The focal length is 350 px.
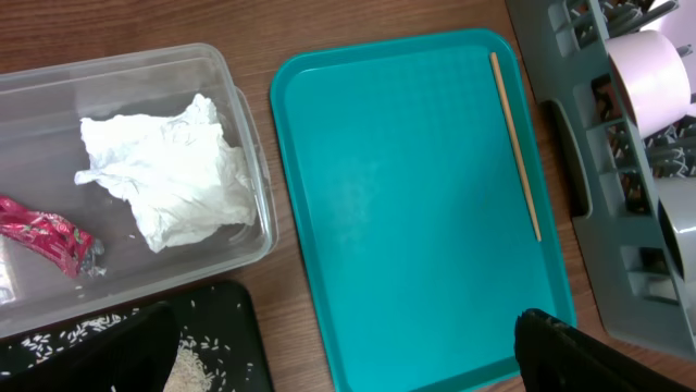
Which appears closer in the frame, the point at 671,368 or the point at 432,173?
the point at 432,173

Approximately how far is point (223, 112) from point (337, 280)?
0.709ft

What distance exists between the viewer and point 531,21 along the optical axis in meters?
0.43

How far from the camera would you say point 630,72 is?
346 millimetres

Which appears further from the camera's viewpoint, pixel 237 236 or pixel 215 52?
pixel 237 236

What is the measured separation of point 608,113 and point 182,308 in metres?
0.50

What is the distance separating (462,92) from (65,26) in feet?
1.46

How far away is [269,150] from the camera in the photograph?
0.39 m

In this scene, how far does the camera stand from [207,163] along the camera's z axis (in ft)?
1.14

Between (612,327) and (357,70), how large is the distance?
17.55 inches

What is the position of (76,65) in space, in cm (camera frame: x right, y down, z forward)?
(-21.1, -10.2, 27.1)

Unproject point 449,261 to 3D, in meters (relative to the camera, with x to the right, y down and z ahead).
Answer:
(0.120, 0.077, 0.419)

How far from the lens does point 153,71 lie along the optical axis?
0.963 ft

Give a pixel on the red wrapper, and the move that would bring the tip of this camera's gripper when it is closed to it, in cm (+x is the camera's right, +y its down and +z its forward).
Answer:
(49, 235), offset (-27.4, 0.2, 22.5)

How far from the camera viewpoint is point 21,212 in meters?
0.33

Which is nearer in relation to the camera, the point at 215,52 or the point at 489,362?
the point at 215,52

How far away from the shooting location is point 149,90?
33.1 centimetres

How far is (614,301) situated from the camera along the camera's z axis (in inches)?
16.60
